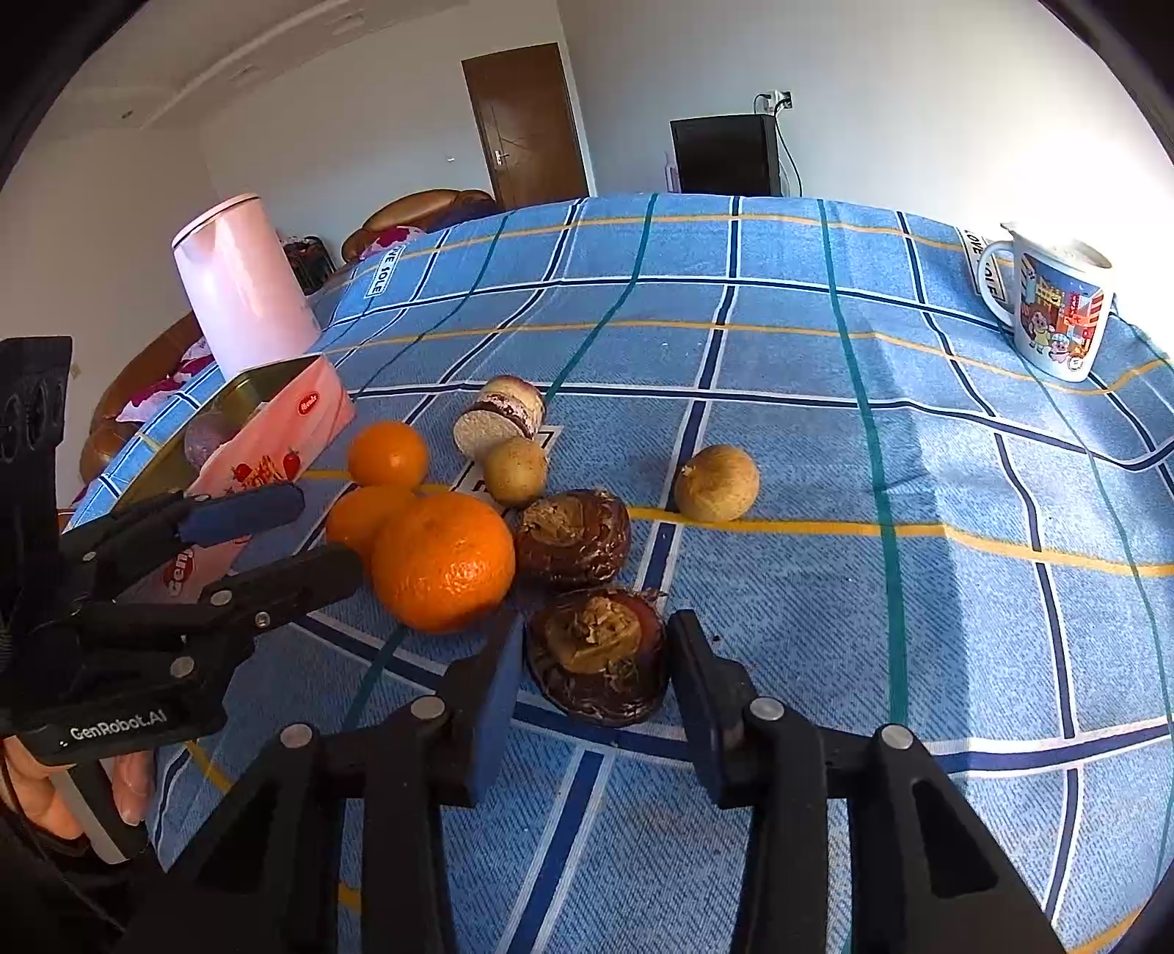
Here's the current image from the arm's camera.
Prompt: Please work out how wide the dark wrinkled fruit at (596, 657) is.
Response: roughly 33 mm

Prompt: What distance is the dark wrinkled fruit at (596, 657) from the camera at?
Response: roughly 100 mm

